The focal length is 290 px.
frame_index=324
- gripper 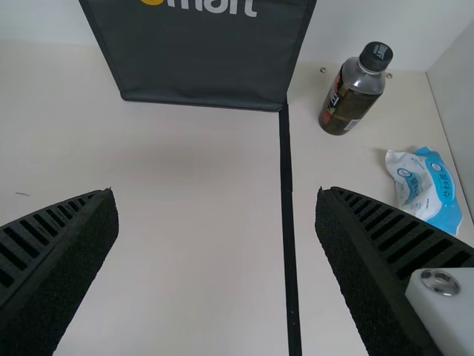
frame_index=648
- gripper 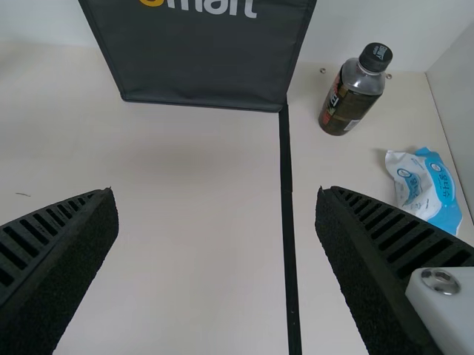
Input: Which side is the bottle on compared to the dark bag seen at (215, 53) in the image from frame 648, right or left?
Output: right
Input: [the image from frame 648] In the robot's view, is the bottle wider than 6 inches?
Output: nope
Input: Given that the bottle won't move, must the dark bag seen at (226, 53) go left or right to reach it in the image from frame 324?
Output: right
